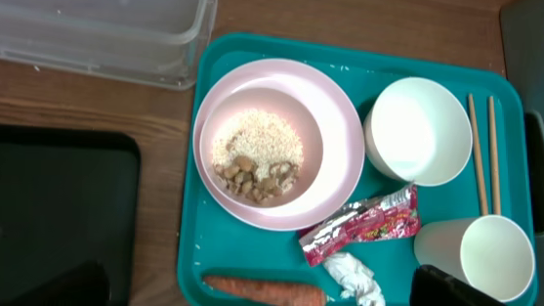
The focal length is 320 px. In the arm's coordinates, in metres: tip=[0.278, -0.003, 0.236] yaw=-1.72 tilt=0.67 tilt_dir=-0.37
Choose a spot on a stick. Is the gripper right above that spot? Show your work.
Stick: at (471, 103)
Where the gripper would land: (218, 240)
Gap right in the picture ≈ 0.318 m
Gap up in the picture ≈ 0.173 m
Picture right, in the arm's axes = (cos(yaw), sin(yaw)) = (cos(-1.72), sin(-1.72)) = (-0.149, -0.989)
Picture up, in the arm's axes = (-sin(yaw), cos(yaw)) = (0.989, -0.149)
Move = gap right × picture right + gap up × picture up = 0.318 × (-0.149, -0.989) + 0.173 × (0.989, -0.149) = (0.124, -0.340) m
New position = tip + move = (0.278, -0.003) + (0.124, -0.340) = (0.402, -0.343) m
Distance to move = √(0.124² + (-0.340)²) = 0.362 m
Lined up (within 0.02 m)? 0.362 ≥ 0.02, so no
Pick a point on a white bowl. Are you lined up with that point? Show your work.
White bowl: at (417, 124)
Where the gripper would land: (218, 240)
Gap right in the picture ≈ 0.236 m
Gap up in the picture ≈ 0.139 m
Picture right, in the arm's axes = (cos(yaw), sin(yaw)) = (cos(-1.72), sin(-1.72)) = (-0.149, -0.989)
Picture up, in the arm's axes = (-sin(yaw), cos(yaw)) = (0.989, -0.149)
Move = gap right × picture right + gap up × picture up = 0.236 × (-0.149, -0.989) + 0.139 × (0.989, -0.149) = (0.102, -0.254) m
New position = tip + move = (0.278, -0.003) + (0.102, -0.254) = (0.380, -0.257) m
Distance to move = √(0.102² + (-0.254)²) = 0.274 m
Lined up (within 0.02 m)? 0.274 ≥ 0.02, so no
